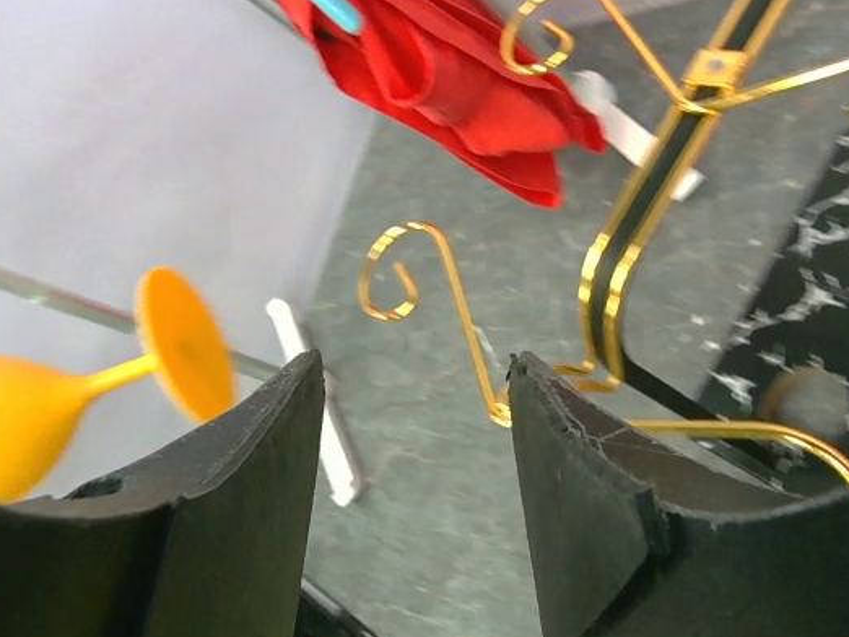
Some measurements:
[request] Are my fingertips within 200 millimeters of the red cloth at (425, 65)?
[reply] no
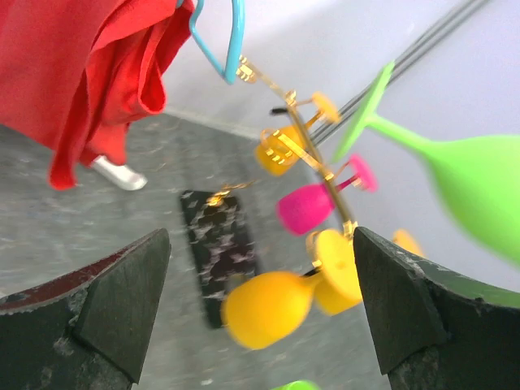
[request] Are my fingertips within 400 millimeters of the red cloth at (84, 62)?
[reply] yes
